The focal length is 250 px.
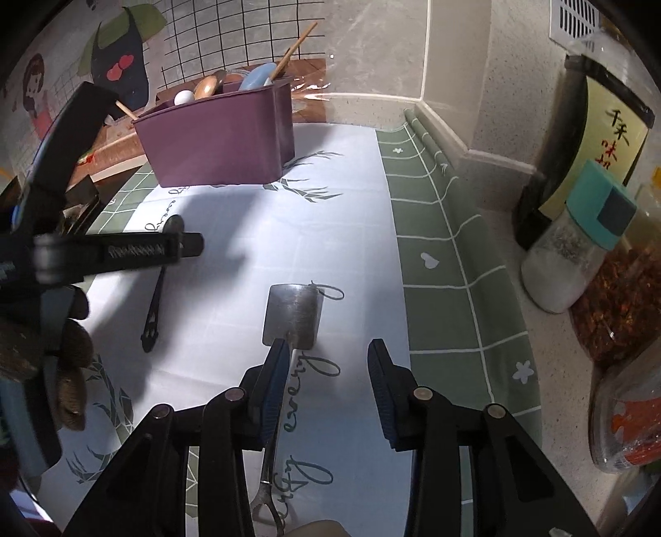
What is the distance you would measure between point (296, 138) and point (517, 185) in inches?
11.25

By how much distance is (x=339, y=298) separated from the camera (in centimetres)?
16.4

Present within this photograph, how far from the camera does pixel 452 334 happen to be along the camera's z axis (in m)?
0.144

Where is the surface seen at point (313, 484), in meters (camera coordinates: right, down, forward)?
(-0.008, 0.102, 0.097)

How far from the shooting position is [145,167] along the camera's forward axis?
12.19 inches

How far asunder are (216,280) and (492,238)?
20.6 cm

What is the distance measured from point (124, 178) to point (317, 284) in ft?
1.346

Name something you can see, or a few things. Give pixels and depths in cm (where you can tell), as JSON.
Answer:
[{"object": "teal lid", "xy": [589, 200]}, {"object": "spoon", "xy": [155, 302], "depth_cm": 16.3}, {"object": "green checked cloth", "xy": [446, 264], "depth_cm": 17.6}, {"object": "holder", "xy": [219, 141], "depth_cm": 20.8}, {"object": "steel spatula", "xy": [294, 316], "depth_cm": 15.3}]

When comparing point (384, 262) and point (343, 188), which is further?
point (343, 188)

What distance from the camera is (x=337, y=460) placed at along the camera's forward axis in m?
0.105

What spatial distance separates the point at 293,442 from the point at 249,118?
9.73 inches

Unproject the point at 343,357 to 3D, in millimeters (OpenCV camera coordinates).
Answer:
(8, 43, 139)

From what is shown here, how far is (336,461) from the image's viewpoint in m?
0.105

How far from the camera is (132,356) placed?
136 mm

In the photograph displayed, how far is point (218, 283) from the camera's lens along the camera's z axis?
17.2cm

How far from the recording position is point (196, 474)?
0.095m

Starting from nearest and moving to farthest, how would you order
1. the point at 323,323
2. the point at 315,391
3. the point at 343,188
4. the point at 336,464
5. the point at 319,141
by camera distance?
the point at 336,464 < the point at 315,391 < the point at 323,323 < the point at 343,188 < the point at 319,141

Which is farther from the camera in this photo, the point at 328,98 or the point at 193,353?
the point at 328,98
